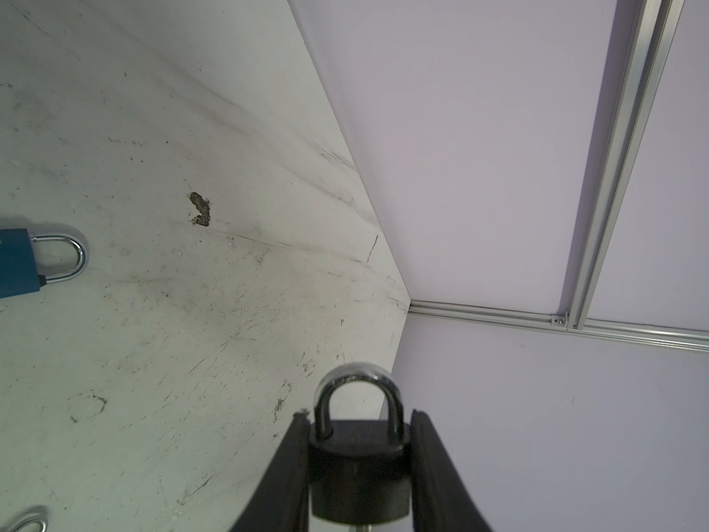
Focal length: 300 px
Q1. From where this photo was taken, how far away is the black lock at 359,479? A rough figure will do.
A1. 79 mm

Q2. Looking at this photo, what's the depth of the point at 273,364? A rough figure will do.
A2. 389 mm

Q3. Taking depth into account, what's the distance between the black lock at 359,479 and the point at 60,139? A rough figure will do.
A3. 272 mm

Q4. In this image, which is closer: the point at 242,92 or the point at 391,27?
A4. The point at 242,92

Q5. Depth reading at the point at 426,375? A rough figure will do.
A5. 763 mm

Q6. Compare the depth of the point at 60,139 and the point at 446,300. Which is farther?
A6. The point at 446,300

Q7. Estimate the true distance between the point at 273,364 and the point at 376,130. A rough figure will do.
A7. 379 mm

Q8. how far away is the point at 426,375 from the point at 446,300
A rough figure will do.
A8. 196 mm

